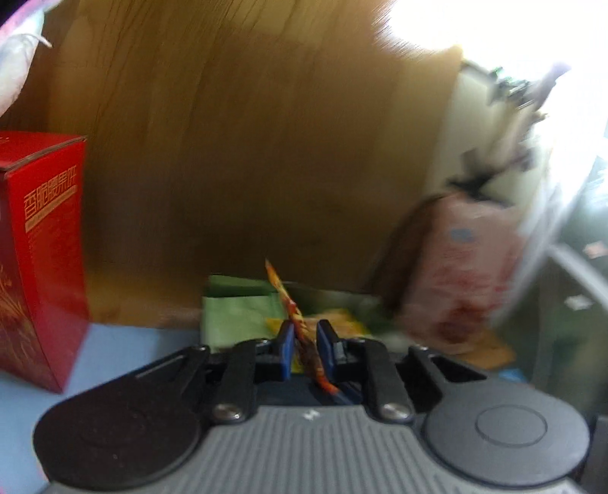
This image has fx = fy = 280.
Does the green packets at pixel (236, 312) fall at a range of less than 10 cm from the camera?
no

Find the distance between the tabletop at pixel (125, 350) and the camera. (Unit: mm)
It's roughly 225 mm from the lens.

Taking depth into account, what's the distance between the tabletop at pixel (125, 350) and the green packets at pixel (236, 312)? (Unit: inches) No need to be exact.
I'd say 5 in.

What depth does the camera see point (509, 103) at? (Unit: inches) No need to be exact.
Roughly 11 in.

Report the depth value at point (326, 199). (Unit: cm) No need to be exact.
It's about 28 cm away.

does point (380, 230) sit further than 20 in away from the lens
no

